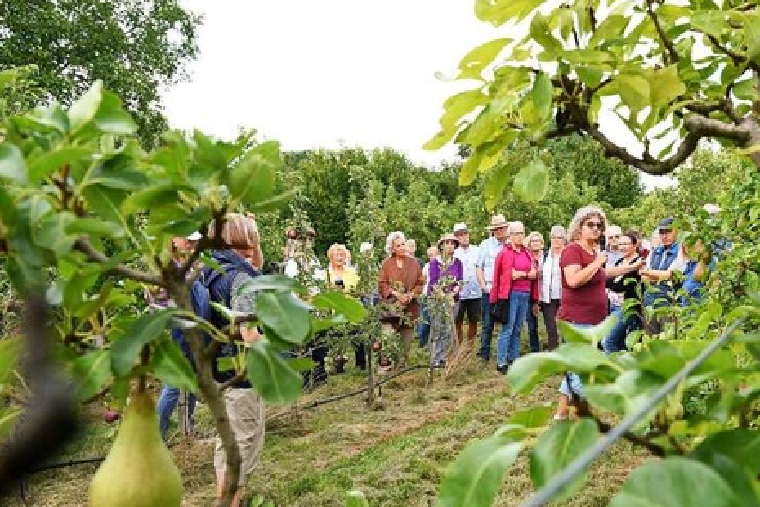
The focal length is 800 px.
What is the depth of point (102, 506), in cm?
89.9
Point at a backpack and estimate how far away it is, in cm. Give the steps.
Position in the image: (219, 295)
Edge pixels: (214, 376), (226, 251)
Size in pixels = sqrt((226 - 214)^2 + (376 - 251)^2) = 126 px
Physical size ≈ 45.0 cm
Distance = focal length * physical size / size in pixels = 800 * 45.0 / 126 = 285.7 cm
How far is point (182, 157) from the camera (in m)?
0.87
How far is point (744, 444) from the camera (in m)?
0.75
